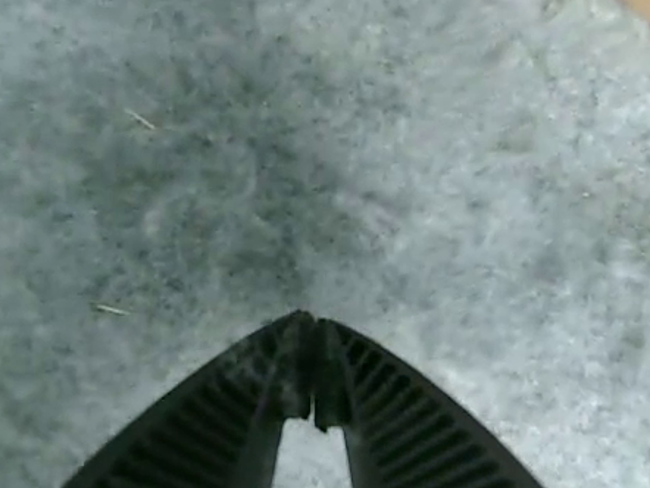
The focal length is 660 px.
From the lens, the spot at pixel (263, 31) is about 7 inches away.
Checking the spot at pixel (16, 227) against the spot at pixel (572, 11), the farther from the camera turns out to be the spot at pixel (572, 11).
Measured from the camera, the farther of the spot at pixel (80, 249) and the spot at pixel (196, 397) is the spot at pixel (80, 249).
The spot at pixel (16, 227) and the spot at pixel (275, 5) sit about 4 inches from each other.
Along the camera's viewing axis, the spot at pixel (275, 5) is 7 inches out.
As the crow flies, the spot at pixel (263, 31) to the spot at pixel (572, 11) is 4 inches.
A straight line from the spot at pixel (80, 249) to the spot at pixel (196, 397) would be 3 inches long.
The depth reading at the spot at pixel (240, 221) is 7 inches.
